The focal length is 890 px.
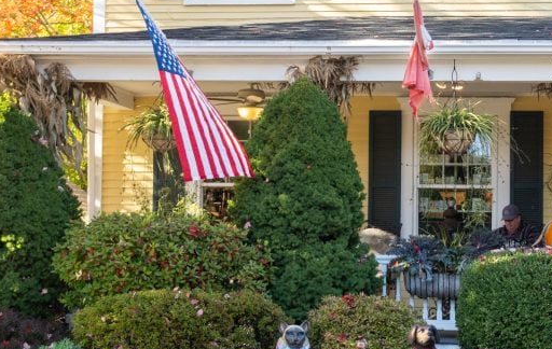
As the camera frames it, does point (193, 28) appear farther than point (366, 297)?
Yes

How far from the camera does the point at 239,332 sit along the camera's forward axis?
24.4ft

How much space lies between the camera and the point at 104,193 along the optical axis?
11.5 m

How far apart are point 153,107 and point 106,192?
1386mm

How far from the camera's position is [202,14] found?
35.6 feet

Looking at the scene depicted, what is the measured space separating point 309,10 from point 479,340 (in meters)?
5.04

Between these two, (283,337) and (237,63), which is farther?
(237,63)

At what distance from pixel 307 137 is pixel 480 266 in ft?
6.83

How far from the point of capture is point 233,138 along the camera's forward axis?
813 centimetres

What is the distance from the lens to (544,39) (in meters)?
8.36

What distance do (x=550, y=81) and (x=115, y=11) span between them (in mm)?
5415

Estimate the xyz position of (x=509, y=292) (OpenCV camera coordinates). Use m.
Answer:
(1.86, 0.95, 6.95)

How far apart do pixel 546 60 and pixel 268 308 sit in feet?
11.9

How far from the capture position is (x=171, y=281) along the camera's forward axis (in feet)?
26.2

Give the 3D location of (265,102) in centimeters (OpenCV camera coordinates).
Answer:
(-10, -77, 955)

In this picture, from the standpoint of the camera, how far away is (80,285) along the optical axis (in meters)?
8.20

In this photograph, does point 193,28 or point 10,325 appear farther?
point 193,28

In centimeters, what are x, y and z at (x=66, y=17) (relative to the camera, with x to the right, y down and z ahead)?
(-422, -319, 1854)

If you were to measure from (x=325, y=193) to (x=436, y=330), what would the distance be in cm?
165

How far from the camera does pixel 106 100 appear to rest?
1073 cm

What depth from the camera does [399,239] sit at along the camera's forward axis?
32.4ft
